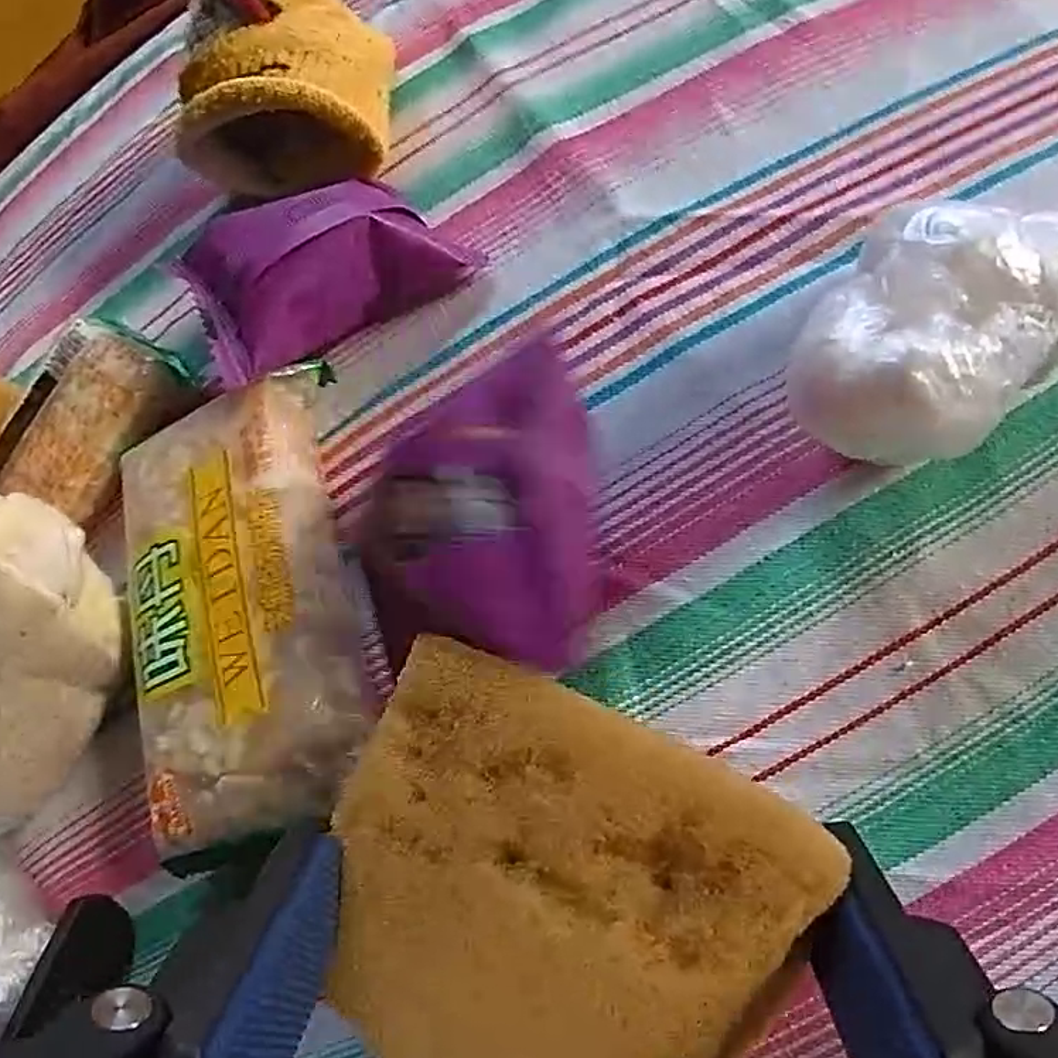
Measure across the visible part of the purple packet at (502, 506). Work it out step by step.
Actual size ≈ 3.7 cm
Edges: (361, 513), (599, 502)
Size in pixels = √((599 − 361)² + (513 − 502)²) = 238 px
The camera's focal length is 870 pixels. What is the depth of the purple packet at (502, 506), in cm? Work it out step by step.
Depth = focal length × actual size ÷ size in pixels = 870 × 3.7 ÷ 238 = 13.5 cm
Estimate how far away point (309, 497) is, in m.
0.17
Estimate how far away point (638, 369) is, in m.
0.17
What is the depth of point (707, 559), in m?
0.15
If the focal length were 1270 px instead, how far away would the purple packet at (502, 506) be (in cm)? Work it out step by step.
Depth = focal length × actual size ÷ size in pixels = 1270 × 3.7 ÷ 238 = 19.7 cm
